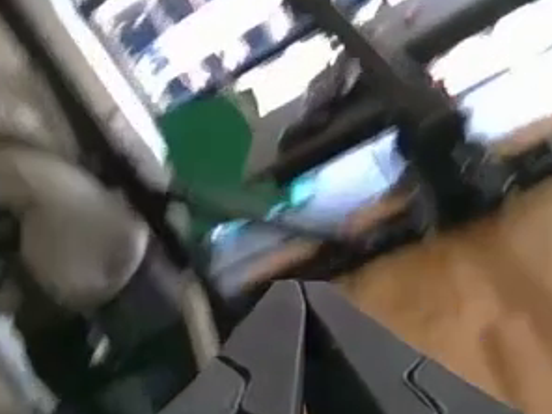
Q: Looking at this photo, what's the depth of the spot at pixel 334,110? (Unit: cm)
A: 131.4cm
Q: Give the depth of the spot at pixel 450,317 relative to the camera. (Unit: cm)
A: 63.0cm
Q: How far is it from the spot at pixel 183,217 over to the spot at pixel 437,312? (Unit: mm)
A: 366mm
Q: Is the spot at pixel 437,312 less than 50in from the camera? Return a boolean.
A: True
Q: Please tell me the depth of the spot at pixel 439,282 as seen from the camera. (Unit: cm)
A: 69.4cm
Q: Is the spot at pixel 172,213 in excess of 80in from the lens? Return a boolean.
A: False
